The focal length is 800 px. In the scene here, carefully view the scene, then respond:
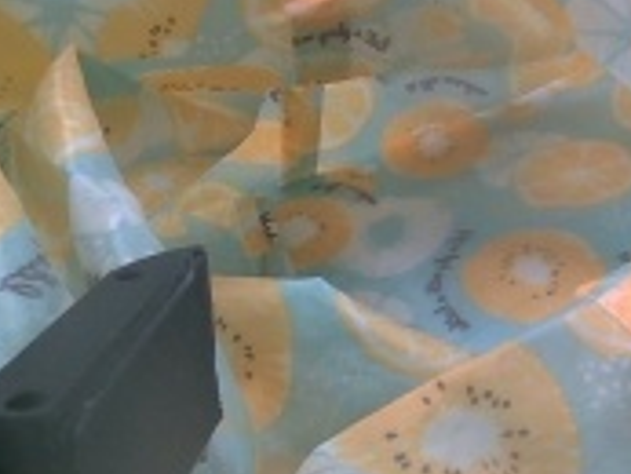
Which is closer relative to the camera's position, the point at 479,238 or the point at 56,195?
the point at 56,195

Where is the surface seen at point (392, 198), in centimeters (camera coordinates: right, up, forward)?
(2.7, 1.3, 27.4)

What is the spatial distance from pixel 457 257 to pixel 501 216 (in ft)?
0.068

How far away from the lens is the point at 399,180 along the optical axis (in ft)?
0.894

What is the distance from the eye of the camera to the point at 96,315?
8.6 centimetres

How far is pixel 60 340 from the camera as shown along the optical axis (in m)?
0.081

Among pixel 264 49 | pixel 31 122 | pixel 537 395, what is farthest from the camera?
pixel 264 49

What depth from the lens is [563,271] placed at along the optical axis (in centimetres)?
25.0

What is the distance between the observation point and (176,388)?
0.293ft

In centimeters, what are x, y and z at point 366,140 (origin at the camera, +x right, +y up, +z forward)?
(1.8, 3.3, 26.9)

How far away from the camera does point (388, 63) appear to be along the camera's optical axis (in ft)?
0.831

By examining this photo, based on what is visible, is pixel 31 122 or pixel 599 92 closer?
pixel 31 122

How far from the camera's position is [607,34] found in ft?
0.796

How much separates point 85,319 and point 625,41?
0.210m

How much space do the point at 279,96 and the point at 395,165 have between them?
0.047 m

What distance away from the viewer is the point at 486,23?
24.7cm

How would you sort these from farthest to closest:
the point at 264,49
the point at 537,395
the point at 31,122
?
the point at 264,49 > the point at 31,122 > the point at 537,395

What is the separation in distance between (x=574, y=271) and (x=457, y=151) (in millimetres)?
57

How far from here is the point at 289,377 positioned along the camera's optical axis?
18.1 centimetres

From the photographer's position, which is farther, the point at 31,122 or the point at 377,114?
the point at 377,114

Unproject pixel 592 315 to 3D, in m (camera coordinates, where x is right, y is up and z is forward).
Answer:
(0.062, -0.018, 0.170)

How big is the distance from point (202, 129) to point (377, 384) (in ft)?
0.355

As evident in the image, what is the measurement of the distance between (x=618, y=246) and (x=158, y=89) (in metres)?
0.149
